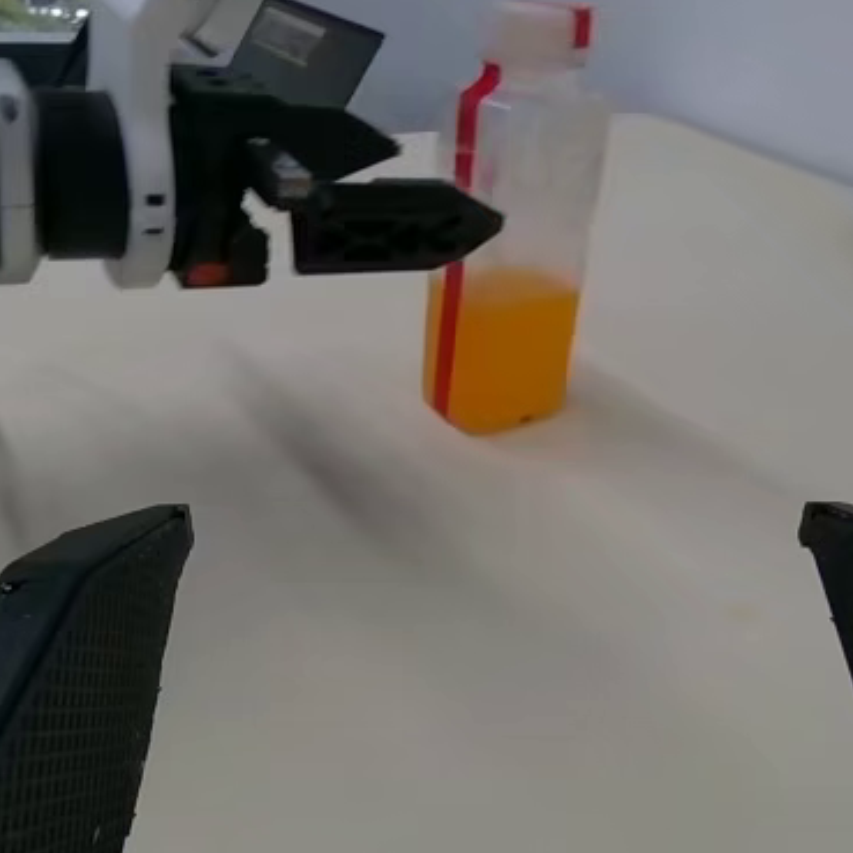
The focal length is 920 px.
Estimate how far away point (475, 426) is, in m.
0.367
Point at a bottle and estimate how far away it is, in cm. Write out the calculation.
Position in the image: (518, 218)
Edge pixels: (484, 433), (551, 6)
Apparent size = √((551 - 484)² + (433 - 6)²) = 432 px
Real size ≈ 15.7 cm
Distance = focal length × real size / apparent size = 920 × 15.7 / 432 = 33.4 cm
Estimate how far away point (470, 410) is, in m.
0.362
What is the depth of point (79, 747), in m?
0.072
